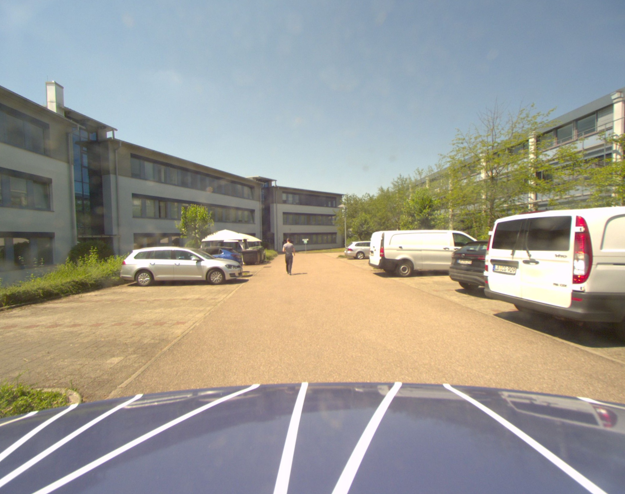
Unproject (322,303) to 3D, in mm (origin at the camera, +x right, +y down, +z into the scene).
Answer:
(251, 1502, 7425)

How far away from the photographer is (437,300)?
24.3ft

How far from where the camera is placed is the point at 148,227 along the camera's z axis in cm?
2293

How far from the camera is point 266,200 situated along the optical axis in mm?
41286

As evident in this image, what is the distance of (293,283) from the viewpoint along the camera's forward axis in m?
11.1

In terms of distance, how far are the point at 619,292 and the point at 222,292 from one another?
9254mm

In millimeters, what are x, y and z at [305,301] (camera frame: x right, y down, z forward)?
(-210, 1517, 7764)

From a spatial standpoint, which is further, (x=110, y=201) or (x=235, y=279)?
(x=110, y=201)

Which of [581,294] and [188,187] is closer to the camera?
[581,294]

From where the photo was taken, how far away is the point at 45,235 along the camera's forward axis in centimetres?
1552

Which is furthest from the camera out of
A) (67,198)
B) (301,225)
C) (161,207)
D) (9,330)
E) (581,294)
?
(301,225)

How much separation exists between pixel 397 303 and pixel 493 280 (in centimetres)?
252

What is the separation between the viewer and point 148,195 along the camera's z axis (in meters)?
23.0

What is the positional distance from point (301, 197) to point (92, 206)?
2888 centimetres

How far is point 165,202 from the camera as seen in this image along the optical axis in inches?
1044

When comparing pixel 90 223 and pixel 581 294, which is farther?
pixel 90 223

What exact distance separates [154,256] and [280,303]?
6016 millimetres

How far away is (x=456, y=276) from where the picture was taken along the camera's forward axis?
24.2 ft

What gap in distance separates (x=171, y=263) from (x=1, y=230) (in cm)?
1068

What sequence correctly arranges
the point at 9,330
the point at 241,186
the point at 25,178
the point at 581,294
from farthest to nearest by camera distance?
the point at 241,186 > the point at 25,178 > the point at 9,330 > the point at 581,294

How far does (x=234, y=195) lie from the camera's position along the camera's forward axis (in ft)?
112

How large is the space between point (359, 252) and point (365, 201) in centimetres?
2056

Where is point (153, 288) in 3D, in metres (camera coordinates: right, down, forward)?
(-6.22, 1.61, 10.63)
